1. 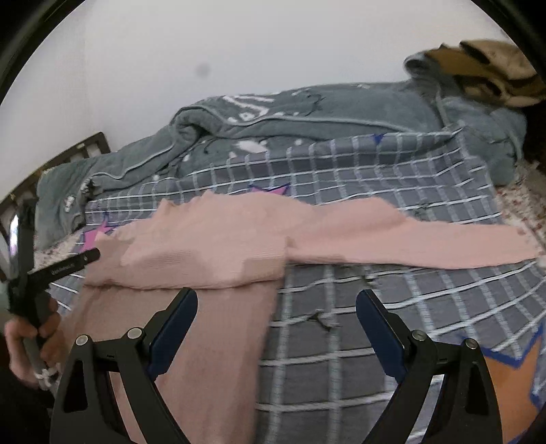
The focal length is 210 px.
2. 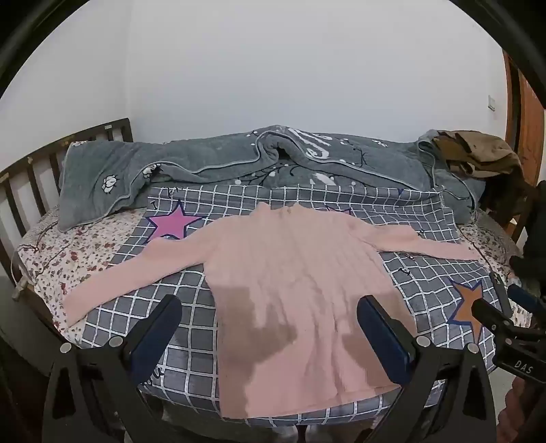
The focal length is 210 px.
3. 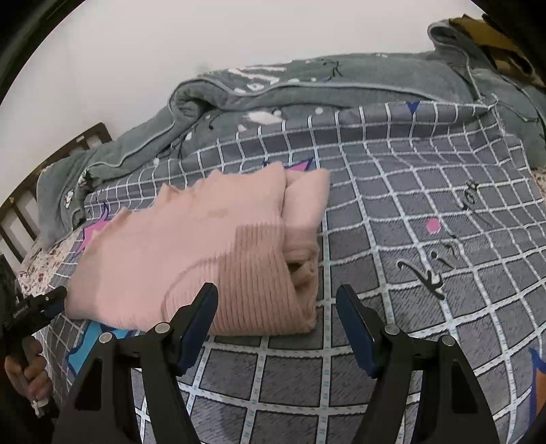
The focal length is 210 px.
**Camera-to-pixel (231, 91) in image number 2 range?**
Somewhere near 81.9 centimetres.

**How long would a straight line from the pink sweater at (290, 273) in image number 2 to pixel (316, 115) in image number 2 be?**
It's about 81.9 centimetres.

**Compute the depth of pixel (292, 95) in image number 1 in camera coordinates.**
Approximately 48.5 centimetres.

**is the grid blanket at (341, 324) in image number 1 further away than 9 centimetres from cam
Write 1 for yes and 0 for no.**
1

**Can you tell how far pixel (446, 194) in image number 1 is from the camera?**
Roughly 26.2 centimetres from the viewpoint.

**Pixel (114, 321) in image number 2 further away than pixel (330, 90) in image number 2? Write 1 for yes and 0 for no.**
0

